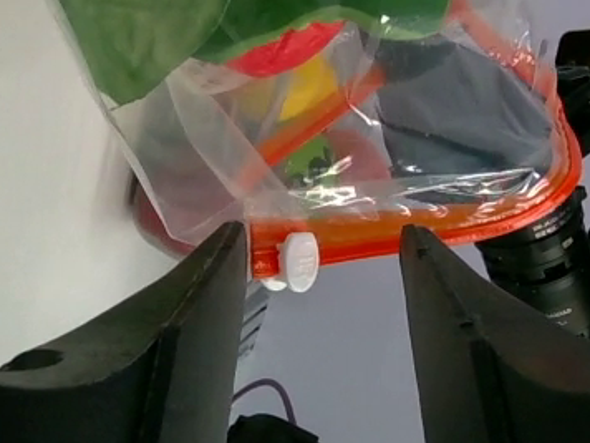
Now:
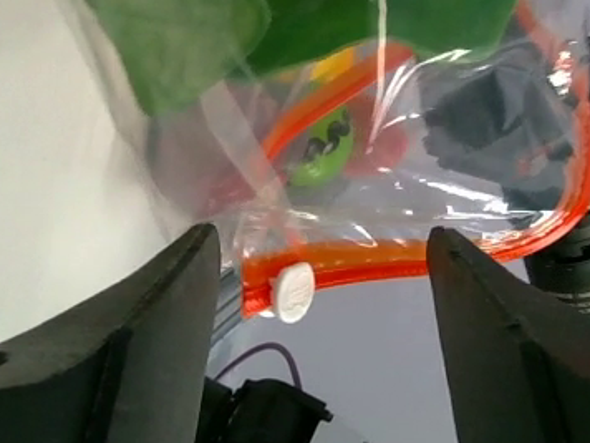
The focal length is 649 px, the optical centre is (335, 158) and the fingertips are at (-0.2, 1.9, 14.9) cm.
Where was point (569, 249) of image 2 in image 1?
[533, 272]
